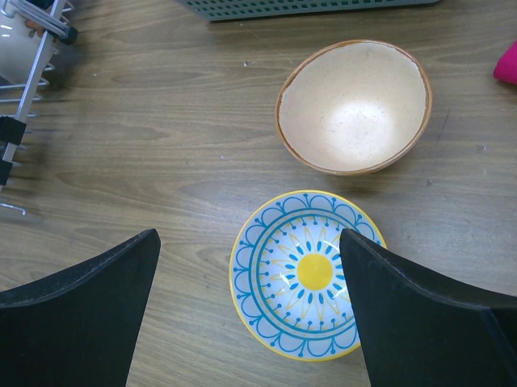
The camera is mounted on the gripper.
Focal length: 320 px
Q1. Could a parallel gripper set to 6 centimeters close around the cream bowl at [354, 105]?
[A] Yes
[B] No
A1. [B] No

